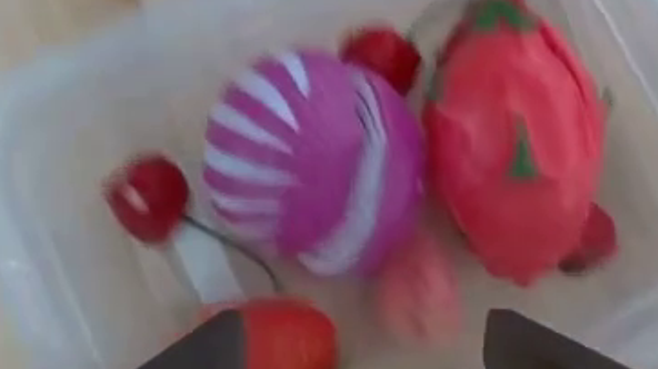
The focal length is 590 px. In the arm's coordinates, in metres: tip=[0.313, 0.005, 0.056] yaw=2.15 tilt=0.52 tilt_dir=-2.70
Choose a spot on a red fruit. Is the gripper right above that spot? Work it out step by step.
Red fruit: pixel (148, 189)
Where the gripper would land: (336, 325)
Error right in the image ≈ -0.052 m
Error up in the image ≈ 0.035 m
Image right, in the arm's axes = (cos(yaw), sin(yaw)) = (cos(2.15), sin(2.15)) = (-0.547, 0.837)
Image up, in the arm's axes = (-sin(yaw), cos(yaw)) = (-0.837, -0.547)
Move = error right × image right + error up × image up = -0.052 × (-0.547, 0.837) + 0.035 × (-0.837, -0.547) = (-0.001, -0.063) m
Target = tip + move = (0.313, 0.005) + (-0.001, -0.063) = (0.312, -0.058) m
Distance to move = √((-0.001)² + (-0.063)²) = 0.063 m
Lined up (within 0.02 m)? 0.063 ≥ 0.02, so no
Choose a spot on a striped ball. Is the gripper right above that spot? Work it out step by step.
Striped ball: pixel (313, 129)
Where the gripper would land: (336, 325)
Error right in the image ≈ -0.011 m
Error up in the image ≈ 0.045 m
Image right, in the arm's axes = (cos(yaw), sin(yaw)) = (cos(2.15), sin(2.15)) = (-0.547, 0.837)
Image up, in the arm's axes = (-sin(yaw), cos(yaw)) = (-0.837, -0.547)
Move = error right × image right + error up × image up = -0.011 × (-0.547, 0.837) + 0.045 × (-0.837, -0.547) = (-0.032, -0.034) m
Target = tip + move = (0.313, 0.005) + (-0.032, -0.034) = (0.281, -0.029) m
Distance to move = √((-0.032)² + (-0.034)²) = 0.047 m
Lined up (within 0.02 m)? 0.047 ≥ 0.02, so no
